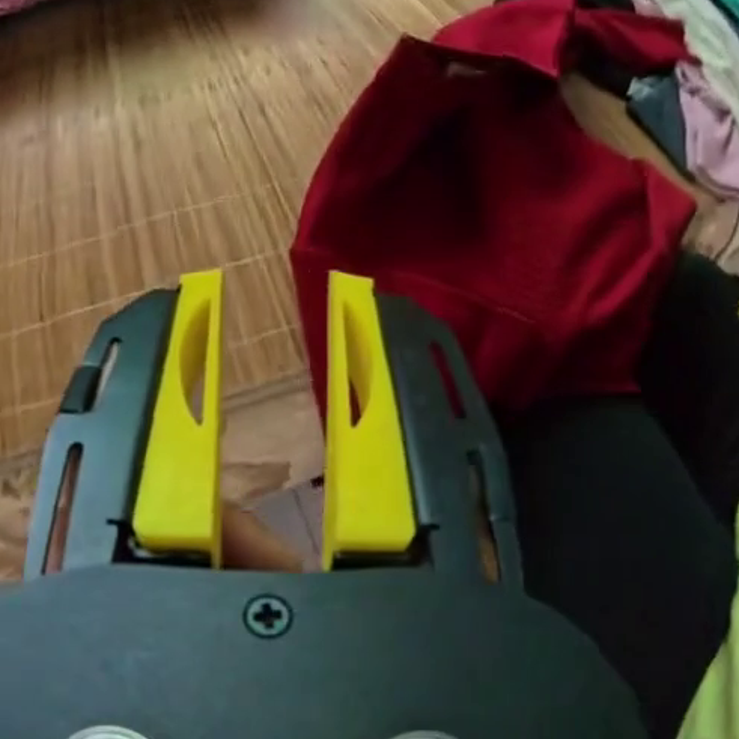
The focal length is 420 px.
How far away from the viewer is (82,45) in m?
0.46

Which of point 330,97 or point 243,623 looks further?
point 330,97

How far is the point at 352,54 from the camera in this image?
1.863ft

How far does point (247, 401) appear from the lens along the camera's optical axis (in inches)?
15.04

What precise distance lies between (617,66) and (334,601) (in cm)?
112.4

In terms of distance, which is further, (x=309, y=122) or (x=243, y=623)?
(x=309, y=122)

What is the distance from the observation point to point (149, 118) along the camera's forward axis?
44.7 centimetres

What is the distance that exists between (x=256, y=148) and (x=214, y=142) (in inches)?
2.24

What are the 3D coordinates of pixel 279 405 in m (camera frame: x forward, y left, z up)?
(0.398, 0.084, -0.035)

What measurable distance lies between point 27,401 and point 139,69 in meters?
0.52

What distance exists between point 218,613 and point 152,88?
0.67 m

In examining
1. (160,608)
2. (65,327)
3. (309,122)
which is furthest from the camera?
(309,122)

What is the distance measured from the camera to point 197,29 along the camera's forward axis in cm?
52.0

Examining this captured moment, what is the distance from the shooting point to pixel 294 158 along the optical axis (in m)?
0.48

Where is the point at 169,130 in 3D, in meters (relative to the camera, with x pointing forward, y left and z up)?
(0.449, 0.255, 0.312)

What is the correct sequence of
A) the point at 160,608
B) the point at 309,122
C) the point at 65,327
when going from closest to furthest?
the point at 160,608
the point at 65,327
the point at 309,122

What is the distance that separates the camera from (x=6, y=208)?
1.191 feet

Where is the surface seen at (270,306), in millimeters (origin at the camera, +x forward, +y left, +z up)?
(413, 99, 63)

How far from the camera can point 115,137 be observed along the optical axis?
42.7cm

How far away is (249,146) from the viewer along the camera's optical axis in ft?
1.53

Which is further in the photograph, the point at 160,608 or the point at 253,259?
the point at 253,259

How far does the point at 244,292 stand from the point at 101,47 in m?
0.55
